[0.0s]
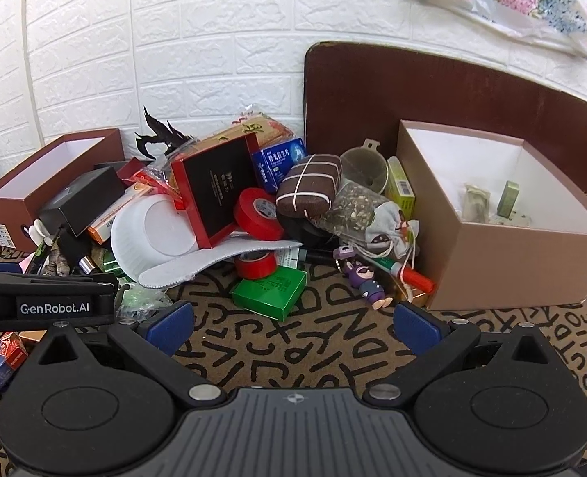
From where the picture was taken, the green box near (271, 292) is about 30.8 cm away.
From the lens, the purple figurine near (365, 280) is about 32.3 cm away.
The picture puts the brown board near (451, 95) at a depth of 42.3 cm.
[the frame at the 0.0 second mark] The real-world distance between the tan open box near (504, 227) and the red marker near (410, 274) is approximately 10.8 cm.
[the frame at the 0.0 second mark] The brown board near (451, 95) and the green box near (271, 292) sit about 42.5 cm from each other.
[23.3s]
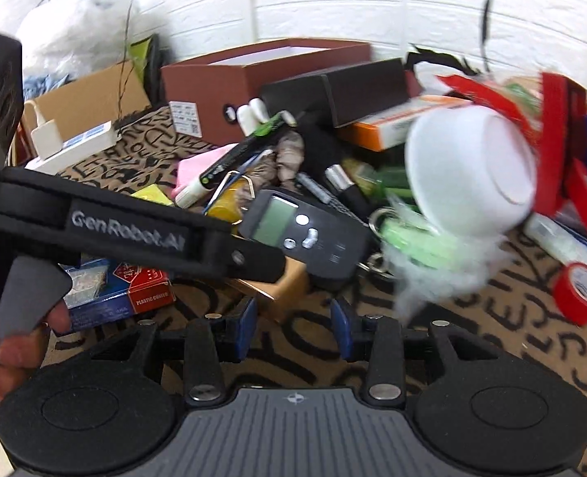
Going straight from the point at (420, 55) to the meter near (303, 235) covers 30.5 cm.
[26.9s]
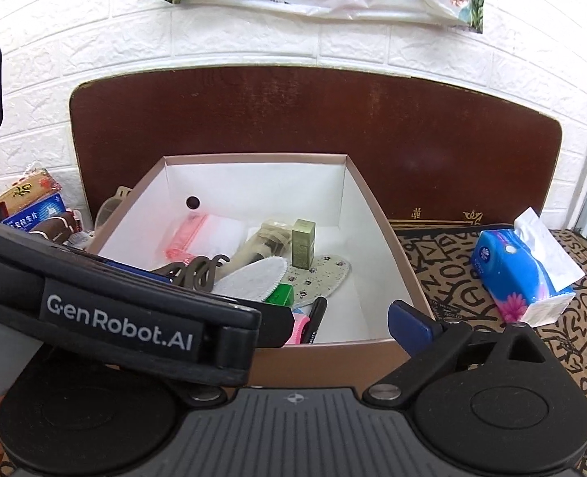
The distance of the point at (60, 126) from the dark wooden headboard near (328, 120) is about 42.1 cm.
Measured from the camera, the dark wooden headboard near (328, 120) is 38.3 cm away.
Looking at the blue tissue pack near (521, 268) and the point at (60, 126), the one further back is the point at (60, 126).
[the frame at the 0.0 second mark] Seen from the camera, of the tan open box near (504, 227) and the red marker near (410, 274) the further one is the red marker.
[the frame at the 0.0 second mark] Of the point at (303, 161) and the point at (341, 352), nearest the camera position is the point at (341, 352).
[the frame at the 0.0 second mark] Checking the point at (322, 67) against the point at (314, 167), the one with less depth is the point at (314, 167).
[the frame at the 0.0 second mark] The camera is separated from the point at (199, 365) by 25.8 cm.
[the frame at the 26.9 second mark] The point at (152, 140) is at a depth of 38.0 cm.
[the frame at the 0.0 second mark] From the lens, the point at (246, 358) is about 26.8 cm away.
